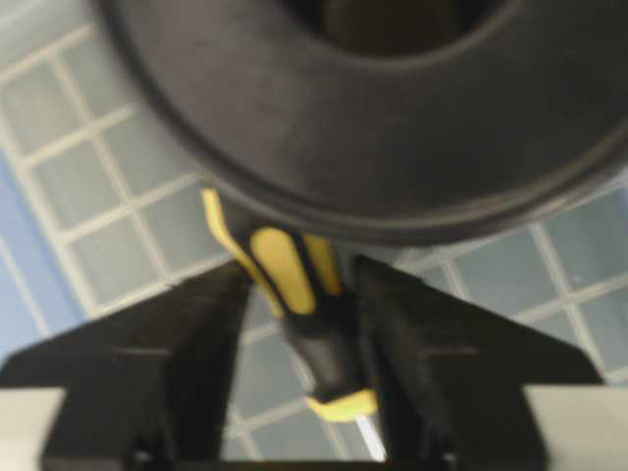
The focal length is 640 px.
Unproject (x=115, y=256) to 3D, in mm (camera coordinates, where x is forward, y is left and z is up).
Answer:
(190, 58, -4)

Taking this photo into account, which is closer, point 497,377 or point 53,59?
point 497,377

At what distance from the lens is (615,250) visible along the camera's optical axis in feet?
0.550

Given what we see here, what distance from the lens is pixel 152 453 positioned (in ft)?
0.265

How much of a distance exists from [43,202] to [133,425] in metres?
0.130

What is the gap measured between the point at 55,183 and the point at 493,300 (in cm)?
13.0

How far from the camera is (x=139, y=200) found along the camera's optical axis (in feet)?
0.603

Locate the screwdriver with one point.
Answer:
(295, 285)

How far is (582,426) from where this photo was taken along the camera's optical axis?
0.078 metres

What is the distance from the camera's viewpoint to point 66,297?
19.5cm

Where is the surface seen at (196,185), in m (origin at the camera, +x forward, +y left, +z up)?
(0.181, 0.032, 0.017)

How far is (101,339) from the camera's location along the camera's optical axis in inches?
3.72

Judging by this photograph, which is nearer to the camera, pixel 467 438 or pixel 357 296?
pixel 467 438

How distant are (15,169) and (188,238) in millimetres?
56

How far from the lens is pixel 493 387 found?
0.265 ft

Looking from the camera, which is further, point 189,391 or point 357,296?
point 357,296

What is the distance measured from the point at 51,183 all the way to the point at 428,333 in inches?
5.24

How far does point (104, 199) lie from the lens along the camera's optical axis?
186mm
